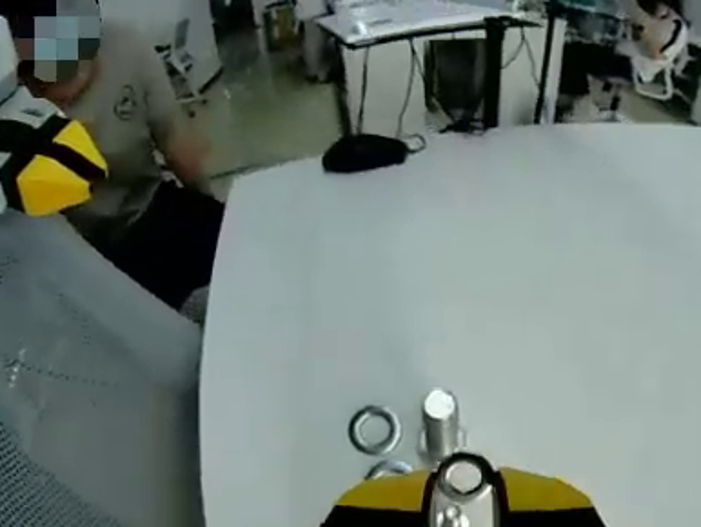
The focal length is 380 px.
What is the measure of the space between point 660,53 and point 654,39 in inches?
3.72

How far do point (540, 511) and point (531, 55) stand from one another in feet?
6.98

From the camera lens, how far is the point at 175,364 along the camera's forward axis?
30.6 centimetres

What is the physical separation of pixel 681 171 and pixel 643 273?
0.29 metres

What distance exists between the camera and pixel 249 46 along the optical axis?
14.513 ft

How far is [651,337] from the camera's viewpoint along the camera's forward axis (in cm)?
23.9

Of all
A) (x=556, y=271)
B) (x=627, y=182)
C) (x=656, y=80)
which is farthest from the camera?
(x=656, y=80)

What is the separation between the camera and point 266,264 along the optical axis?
0.39 m

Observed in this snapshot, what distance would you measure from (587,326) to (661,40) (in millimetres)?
2261

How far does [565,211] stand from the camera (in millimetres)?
370

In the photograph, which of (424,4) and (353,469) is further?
(424,4)

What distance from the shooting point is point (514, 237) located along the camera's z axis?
352 millimetres

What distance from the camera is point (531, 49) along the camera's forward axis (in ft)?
5.33

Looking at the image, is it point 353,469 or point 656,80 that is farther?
point 656,80

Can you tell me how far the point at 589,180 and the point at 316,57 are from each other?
11.655 ft

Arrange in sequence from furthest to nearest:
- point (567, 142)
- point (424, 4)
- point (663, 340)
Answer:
point (424, 4)
point (567, 142)
point (663, 340)

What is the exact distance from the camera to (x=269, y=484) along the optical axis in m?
0.23

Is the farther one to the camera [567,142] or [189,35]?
[189,35]

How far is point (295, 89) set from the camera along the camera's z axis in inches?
134.83

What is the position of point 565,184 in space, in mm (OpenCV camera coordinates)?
(255, -103, 408)

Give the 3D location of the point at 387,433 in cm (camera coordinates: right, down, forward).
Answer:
(2.1, 11.2, 23.7)

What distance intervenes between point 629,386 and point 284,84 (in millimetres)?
4046

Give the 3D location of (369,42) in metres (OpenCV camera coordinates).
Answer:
(0.008, -0.288, 0.445)
